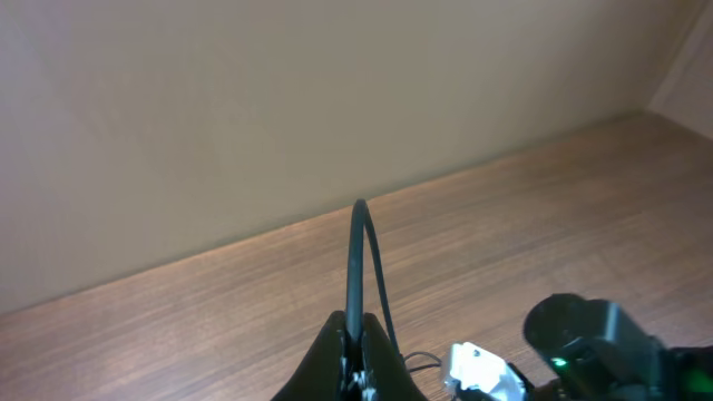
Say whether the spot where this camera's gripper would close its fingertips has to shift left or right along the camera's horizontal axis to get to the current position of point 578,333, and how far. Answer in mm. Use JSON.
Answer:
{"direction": "right", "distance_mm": 160}

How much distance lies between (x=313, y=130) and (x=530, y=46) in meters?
0.432

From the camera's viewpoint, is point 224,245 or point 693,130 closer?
point 224,245

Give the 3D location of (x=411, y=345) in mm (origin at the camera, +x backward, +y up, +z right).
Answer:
(-518, -208, 78)

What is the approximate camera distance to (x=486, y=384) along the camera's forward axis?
1.036 ft

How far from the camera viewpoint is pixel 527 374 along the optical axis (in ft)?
1.574

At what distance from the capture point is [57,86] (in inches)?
17.03

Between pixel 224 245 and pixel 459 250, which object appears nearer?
pixel 459 250

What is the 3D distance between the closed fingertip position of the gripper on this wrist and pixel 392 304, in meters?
0.494

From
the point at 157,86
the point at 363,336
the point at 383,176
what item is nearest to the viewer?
the point at 363,336

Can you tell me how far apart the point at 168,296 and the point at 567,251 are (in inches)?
26.94

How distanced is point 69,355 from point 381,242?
520 millimetres

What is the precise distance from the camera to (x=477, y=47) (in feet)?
2.034

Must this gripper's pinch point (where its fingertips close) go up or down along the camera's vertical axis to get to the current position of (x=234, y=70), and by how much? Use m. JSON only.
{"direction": "up", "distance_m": 0.215}

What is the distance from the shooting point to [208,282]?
623 millimetres

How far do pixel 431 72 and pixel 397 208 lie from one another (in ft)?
0.851

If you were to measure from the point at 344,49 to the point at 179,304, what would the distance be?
48.6cm

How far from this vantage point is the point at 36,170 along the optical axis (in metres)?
0.485

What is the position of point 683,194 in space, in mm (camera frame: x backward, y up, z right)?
(-693, 14, 633)

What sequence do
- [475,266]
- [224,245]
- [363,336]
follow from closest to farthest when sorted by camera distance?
[363,336]
[475,266]
[224,245]

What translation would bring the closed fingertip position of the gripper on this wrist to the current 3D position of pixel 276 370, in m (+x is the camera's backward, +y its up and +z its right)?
(-0.412, -0.204, -0.112)

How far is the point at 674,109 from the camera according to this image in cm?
87.3

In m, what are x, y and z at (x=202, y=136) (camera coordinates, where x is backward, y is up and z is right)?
(-0.541, 0.098, -0.233)

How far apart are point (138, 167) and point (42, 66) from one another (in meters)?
0.165

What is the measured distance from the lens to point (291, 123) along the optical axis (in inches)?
22.95

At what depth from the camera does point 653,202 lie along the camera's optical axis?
684 mm

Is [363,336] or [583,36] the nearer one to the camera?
[363,336]
